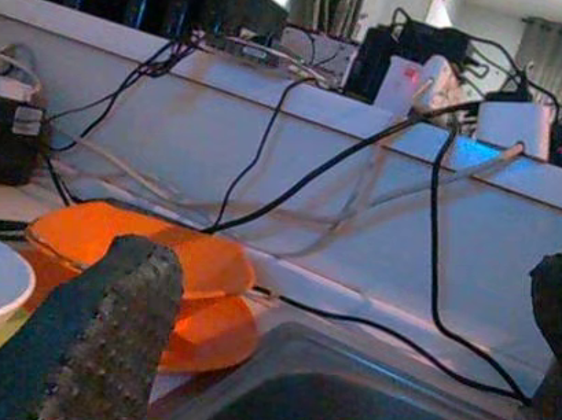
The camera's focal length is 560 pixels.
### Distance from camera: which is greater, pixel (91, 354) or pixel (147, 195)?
Pixel (147, 195).

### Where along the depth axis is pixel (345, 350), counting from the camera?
Around 53.1 centimeters.

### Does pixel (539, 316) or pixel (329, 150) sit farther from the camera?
Pixel (329, 150).

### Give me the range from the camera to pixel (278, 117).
Around 61.0 centimeters.

